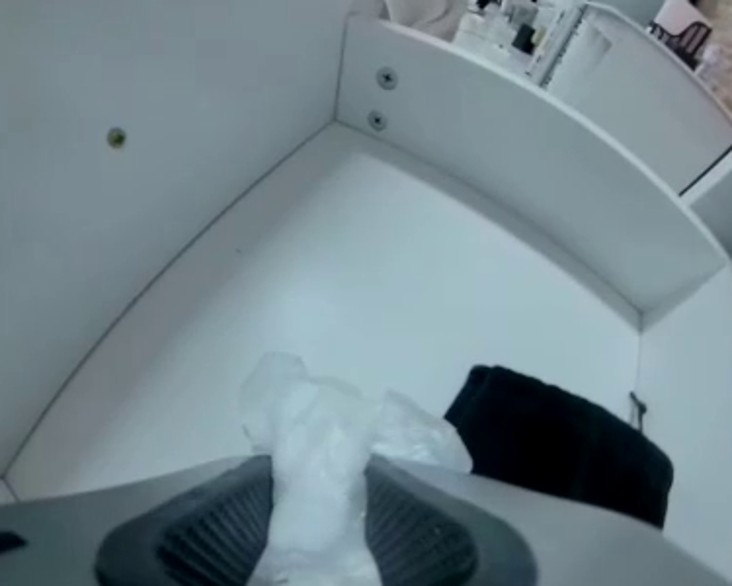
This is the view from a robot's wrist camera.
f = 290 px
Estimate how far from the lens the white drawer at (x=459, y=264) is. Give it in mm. Depth: 171 millimeters.
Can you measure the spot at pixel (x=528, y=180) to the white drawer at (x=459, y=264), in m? Roughly 0.07 meters.
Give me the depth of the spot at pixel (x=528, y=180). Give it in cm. Roughly 18 centimeters from the viewpoint.
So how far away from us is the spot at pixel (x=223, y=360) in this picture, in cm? I'd say 12 centimeters.
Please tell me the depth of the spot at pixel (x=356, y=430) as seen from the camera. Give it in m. Estimated at 0.10 meters.
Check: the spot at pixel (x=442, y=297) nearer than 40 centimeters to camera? Yes
